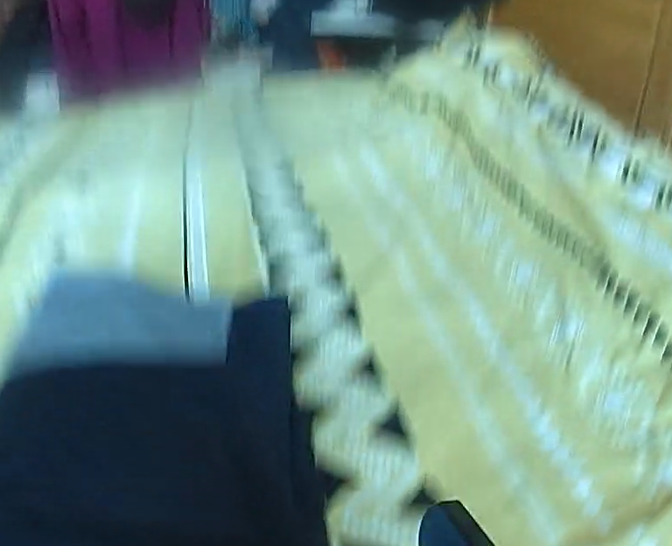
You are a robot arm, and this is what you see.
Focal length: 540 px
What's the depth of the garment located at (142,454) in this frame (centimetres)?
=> ~34.3 centimetres.
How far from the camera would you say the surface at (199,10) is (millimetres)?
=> ~1412 millimetres.
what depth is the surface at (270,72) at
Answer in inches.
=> ~56.4 inches.
